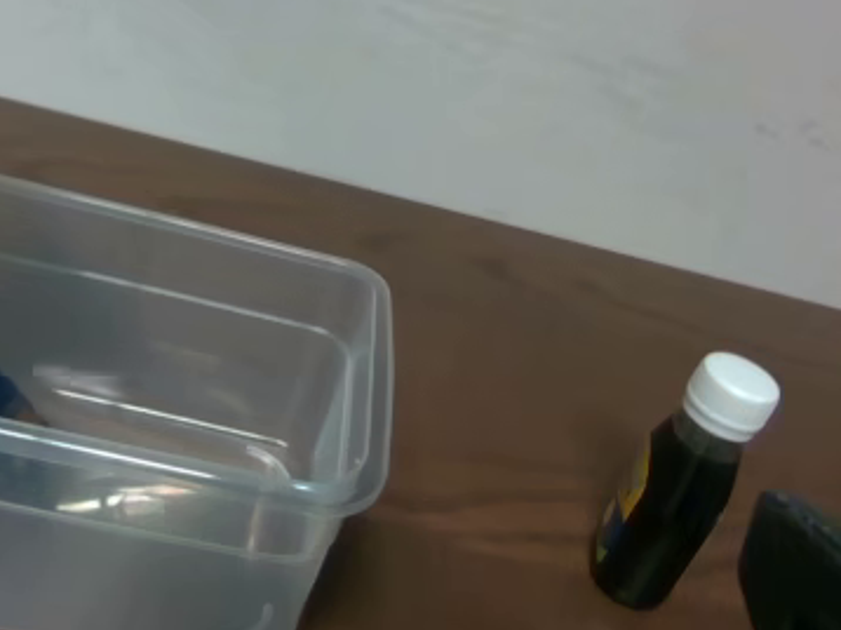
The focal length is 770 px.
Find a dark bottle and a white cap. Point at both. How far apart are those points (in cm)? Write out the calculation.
Dark bottle: at (661, 515), depth ~ 29.8 cm
White cap: at (734, 389), depth ~ 27.8 cm
Gap in the image plane ~ 5.6 cm
Depth gap = 29.8 - 27.8 = 2.0 cm
Straight-line distance = sqrt(gap in the image plane**2 + depth gap**2) = sqrt(5.6**2 + 2.0**2) = 5.9 cm
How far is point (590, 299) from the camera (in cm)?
55.4
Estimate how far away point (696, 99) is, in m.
0.569
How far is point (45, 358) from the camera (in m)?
0.334
